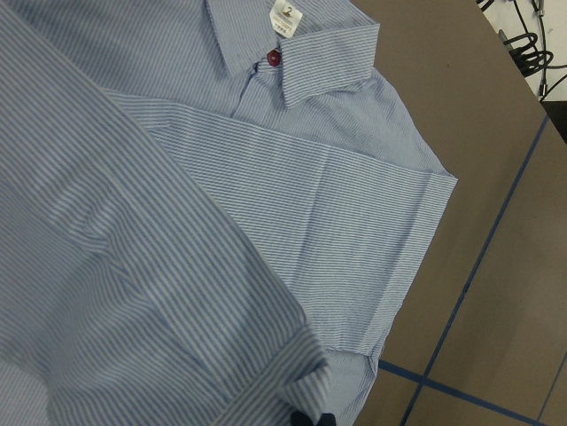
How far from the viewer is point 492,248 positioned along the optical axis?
56.3 cm

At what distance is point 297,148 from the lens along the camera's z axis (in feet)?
1.181

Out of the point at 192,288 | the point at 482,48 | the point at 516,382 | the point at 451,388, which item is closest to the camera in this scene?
the point at 192,288

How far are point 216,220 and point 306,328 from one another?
6.4cm

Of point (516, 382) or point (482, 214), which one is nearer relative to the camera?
point (482, 214)

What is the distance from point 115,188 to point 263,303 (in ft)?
0.282

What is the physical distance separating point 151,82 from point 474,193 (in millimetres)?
409

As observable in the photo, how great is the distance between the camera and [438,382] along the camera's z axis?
0.554 m

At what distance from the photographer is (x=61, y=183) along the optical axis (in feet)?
0.621

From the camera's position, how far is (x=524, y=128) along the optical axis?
0.551m

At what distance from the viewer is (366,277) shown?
434mm

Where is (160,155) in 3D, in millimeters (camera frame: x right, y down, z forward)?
(-57, -28, 191)

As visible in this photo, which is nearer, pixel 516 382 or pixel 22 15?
pixel 22 15

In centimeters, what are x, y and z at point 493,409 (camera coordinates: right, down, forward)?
(33.4, 31.0, 65.6)

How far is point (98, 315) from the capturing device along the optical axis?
196 millimetres

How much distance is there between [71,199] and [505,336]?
652mm

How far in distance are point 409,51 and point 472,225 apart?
0.794 feet

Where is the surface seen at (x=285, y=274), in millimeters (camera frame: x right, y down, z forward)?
(2, 53, 369)

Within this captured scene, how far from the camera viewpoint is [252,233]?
34.8 cm

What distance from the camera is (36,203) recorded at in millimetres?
193

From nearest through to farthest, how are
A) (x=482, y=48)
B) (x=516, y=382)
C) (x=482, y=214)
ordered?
(x=482, y=48)
(x=482, y=214)
(x=516, y=382)

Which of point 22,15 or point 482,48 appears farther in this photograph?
point 482,48

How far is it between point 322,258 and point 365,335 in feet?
0.346
